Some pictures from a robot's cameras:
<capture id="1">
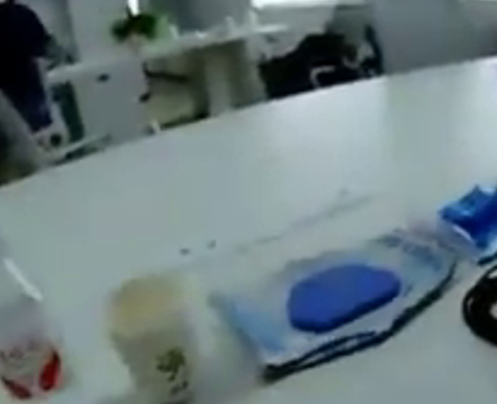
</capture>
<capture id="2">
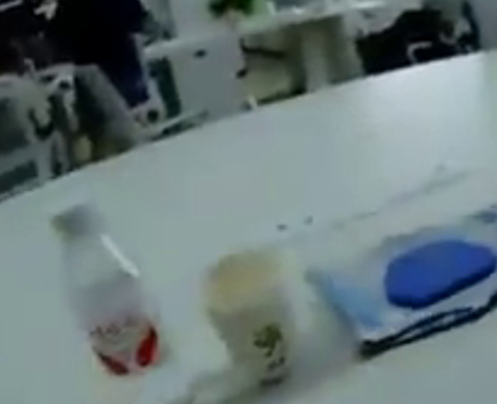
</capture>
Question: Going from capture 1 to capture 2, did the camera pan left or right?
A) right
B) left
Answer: B

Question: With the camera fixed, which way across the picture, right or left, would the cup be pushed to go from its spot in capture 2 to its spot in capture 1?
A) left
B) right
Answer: A

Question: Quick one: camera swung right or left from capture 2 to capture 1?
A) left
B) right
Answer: B

